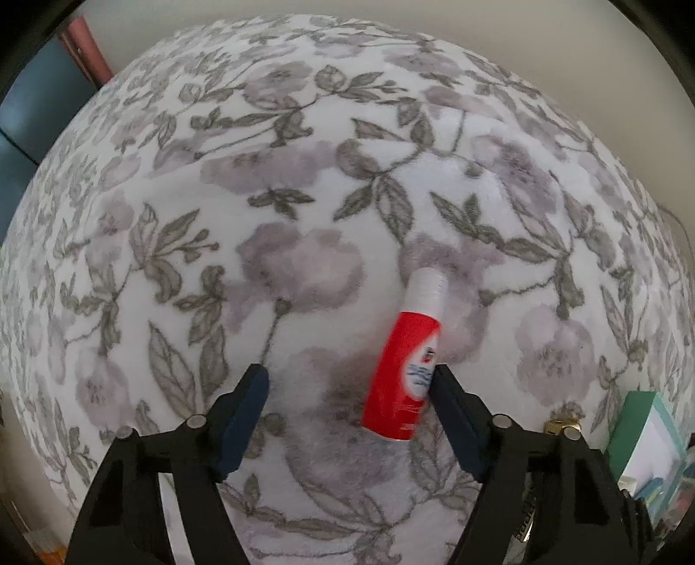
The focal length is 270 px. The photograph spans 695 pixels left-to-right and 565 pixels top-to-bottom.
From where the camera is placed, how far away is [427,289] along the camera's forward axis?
11.0 cm

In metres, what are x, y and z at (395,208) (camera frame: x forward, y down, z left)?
(0.136, -0.048, -0.026)

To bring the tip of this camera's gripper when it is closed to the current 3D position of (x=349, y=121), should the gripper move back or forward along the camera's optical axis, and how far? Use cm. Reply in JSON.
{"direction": "forward", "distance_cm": 2.1}

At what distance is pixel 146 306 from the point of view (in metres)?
0.127

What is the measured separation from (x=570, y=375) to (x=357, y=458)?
135mm

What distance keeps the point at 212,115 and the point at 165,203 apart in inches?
3.59

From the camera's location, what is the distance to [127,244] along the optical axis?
0.443 feet

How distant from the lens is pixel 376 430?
96mm

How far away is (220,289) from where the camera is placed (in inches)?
5.06

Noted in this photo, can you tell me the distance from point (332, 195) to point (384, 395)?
0.345 ft

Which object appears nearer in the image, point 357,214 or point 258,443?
point 258,443

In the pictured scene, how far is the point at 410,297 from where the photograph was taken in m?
0.112

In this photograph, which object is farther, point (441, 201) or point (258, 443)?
point (441, 201)

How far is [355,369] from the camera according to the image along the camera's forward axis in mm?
120

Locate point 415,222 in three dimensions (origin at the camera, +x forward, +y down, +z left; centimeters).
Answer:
(13.5, -4.1, -3.7)

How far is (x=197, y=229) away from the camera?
0.446 feet

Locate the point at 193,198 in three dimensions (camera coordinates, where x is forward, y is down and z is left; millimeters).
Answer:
(139, -62, 95)

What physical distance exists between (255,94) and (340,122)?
0.089m

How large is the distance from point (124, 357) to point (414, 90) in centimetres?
28.2

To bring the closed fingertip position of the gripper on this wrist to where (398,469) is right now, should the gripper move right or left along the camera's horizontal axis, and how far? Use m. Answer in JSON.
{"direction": "right", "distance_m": 0.026}

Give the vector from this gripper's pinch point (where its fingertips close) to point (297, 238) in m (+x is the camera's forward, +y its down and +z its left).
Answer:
(0.003, -0.066, 0.025)

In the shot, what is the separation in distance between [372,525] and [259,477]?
0.065m

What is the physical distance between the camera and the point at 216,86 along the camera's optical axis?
0.172m

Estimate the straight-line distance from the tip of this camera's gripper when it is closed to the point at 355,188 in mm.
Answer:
96
